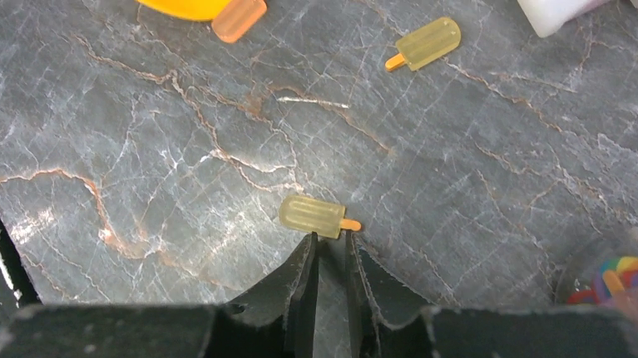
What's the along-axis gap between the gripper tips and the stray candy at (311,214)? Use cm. I'd say 1.3cm.
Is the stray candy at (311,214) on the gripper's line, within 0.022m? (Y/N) Y
